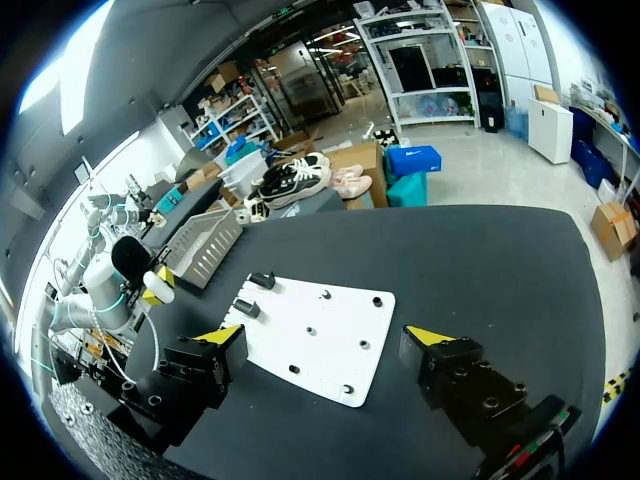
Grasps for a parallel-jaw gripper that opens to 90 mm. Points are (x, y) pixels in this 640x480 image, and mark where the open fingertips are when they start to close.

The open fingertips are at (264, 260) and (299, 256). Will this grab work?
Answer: No

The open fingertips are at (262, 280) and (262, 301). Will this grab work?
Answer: No

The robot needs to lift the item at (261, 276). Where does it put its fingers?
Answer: [[265, 297], [275, 271]]

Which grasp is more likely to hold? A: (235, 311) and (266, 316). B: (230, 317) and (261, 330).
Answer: A

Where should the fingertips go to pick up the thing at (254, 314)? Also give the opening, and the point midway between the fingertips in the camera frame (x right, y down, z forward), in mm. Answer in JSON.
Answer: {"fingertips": [[245, 323], [257, 299]], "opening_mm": 50, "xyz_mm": [-129, 107, 347]}

